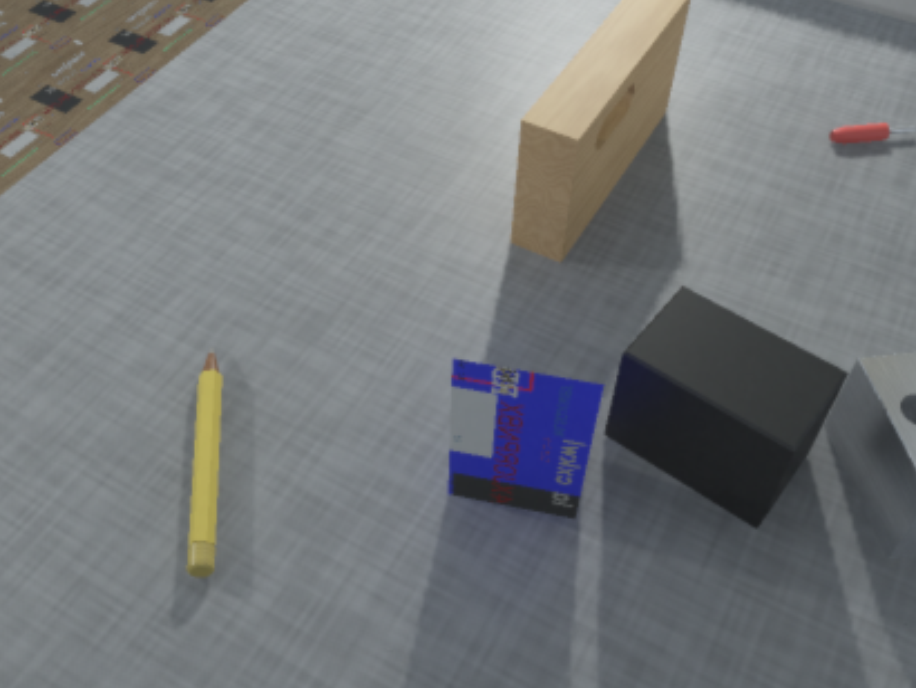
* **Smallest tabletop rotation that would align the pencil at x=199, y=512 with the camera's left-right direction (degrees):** 83°
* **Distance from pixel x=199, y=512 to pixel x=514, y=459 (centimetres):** 12.8 cm
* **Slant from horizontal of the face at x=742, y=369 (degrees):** 0°
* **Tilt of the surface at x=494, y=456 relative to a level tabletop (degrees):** 90°
